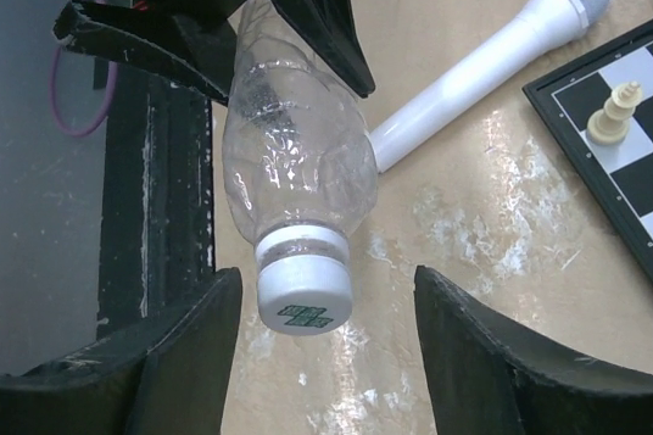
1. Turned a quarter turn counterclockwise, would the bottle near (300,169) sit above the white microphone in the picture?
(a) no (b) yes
a
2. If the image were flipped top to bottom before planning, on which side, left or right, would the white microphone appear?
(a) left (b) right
b
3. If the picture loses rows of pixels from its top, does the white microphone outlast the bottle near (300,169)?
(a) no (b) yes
a
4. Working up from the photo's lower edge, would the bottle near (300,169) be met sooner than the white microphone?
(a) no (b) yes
b
